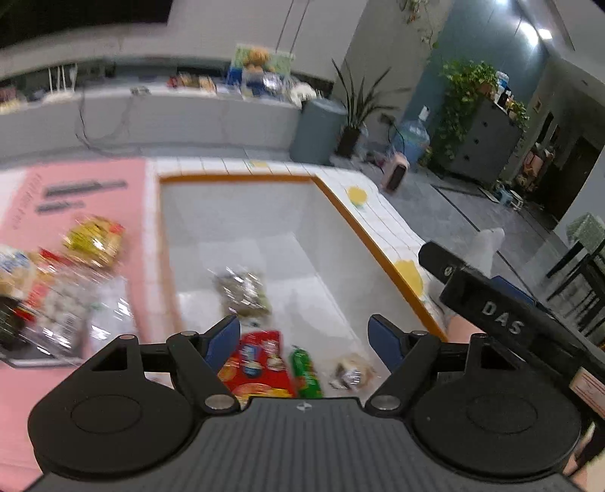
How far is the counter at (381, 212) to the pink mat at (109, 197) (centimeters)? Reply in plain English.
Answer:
The Euclidean distance from the counter at (381, 212) to the pink mat at (109, 197) measures 54.4 centimeters.
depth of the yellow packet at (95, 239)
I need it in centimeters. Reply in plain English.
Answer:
The yellow packet at (95, 239) lies at roughly 28.5 centimeters from the camera.
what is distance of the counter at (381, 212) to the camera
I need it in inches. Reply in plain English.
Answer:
The camera sees the counter at (381, 212) at a depth of 23.9 inches.
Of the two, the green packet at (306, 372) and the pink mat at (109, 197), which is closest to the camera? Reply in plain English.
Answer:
Of the green packet at (306, 372) and the pink mat at (109, 197), nearest the camera position is the green packet.
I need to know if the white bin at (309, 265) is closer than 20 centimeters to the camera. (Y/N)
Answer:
N
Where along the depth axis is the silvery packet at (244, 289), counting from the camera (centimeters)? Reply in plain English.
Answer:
The distance between the lens and the silvery packet at (244, 289) is 31.3 centimeters.
